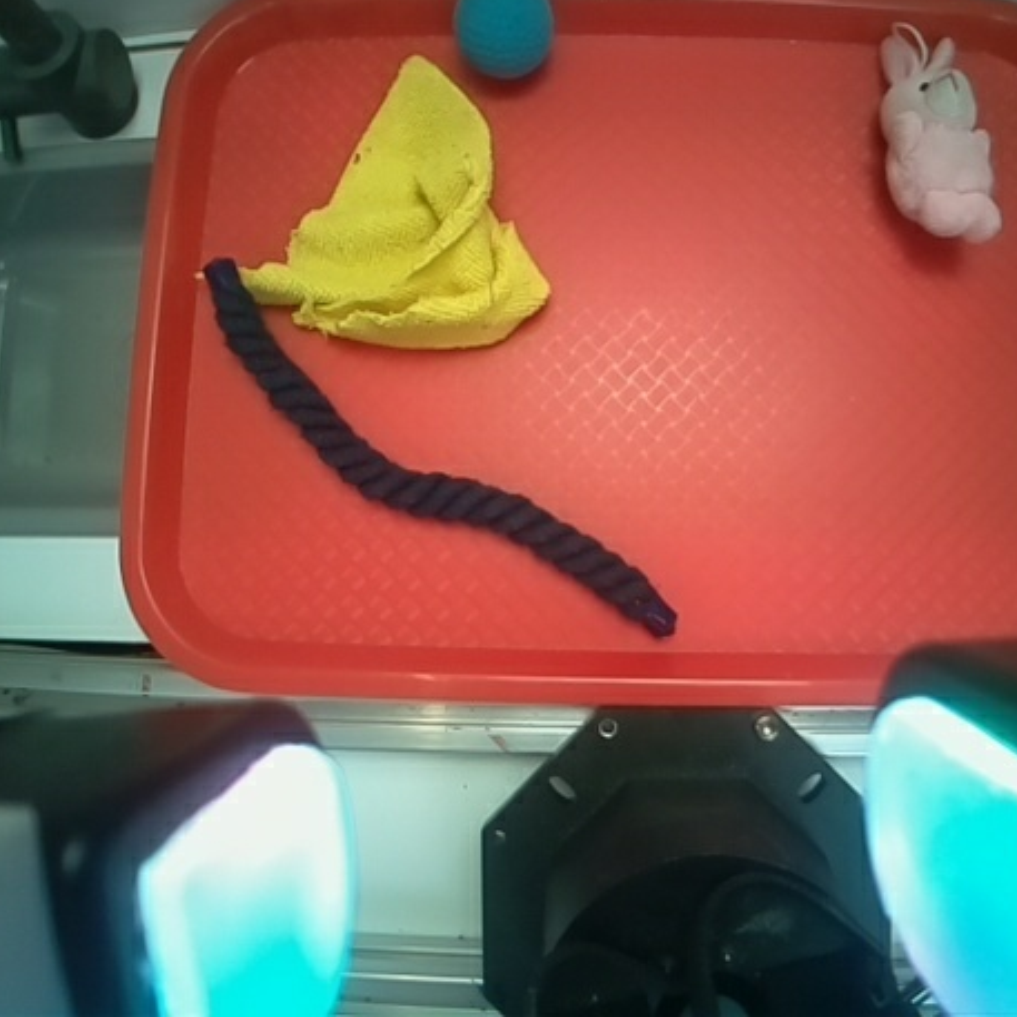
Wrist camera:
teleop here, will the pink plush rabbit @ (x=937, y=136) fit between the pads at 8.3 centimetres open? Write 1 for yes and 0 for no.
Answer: 1
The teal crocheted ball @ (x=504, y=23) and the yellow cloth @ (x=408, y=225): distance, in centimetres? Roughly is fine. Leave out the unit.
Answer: 9
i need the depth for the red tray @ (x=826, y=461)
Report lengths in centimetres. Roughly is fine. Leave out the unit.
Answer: 29
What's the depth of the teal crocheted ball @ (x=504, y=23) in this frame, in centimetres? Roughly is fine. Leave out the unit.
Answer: 28
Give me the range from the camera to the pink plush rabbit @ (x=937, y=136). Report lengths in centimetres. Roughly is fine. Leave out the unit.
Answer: 27
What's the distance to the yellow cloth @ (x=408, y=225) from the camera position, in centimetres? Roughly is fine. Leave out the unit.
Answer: 28
